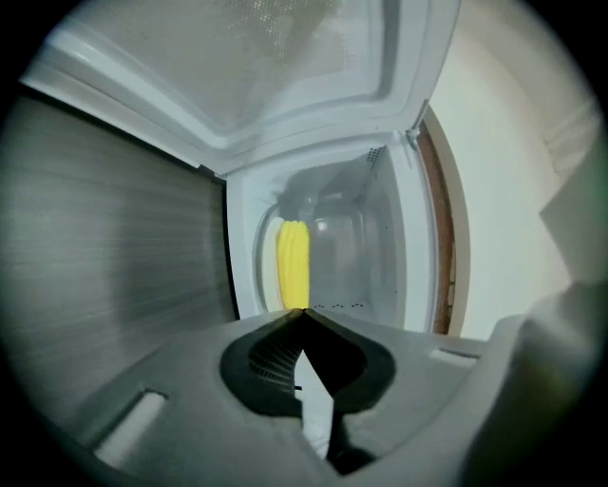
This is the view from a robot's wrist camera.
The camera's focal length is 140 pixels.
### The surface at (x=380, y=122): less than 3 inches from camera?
Nope.

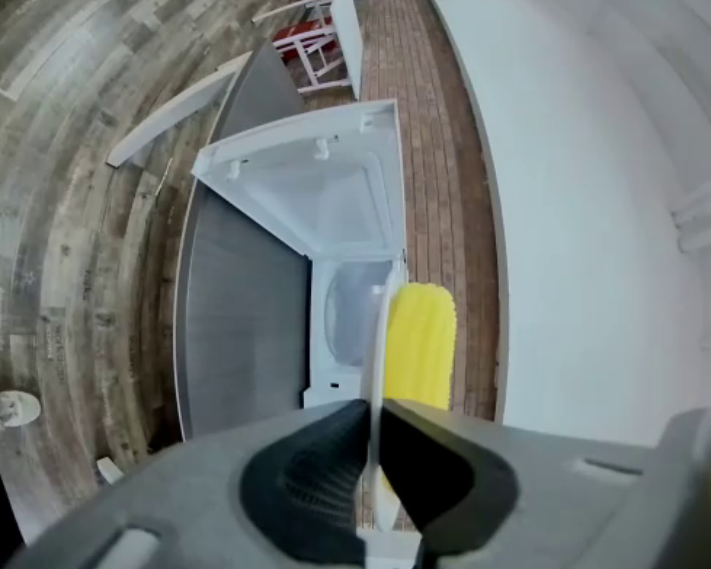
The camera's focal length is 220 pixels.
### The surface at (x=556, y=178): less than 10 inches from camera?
Nope.

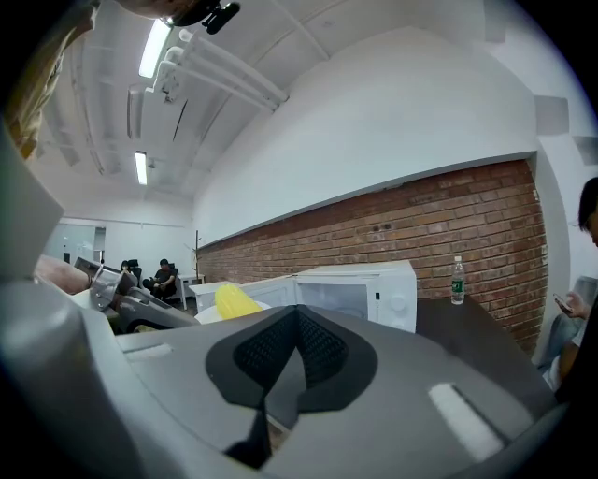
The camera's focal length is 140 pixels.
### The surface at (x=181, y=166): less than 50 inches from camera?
Nope.

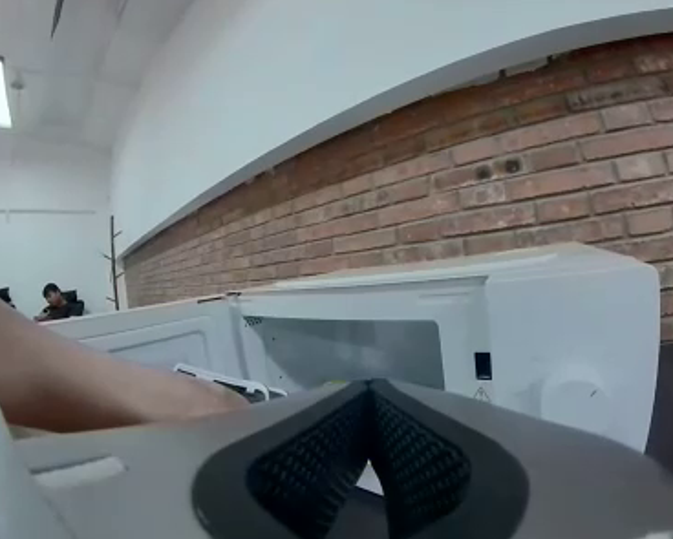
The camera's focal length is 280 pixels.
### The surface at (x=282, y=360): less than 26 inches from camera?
Yep.

